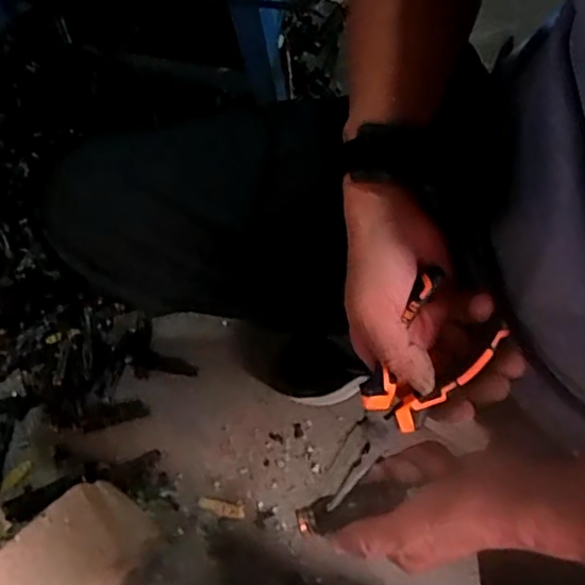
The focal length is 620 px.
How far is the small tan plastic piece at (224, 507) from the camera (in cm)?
79.8
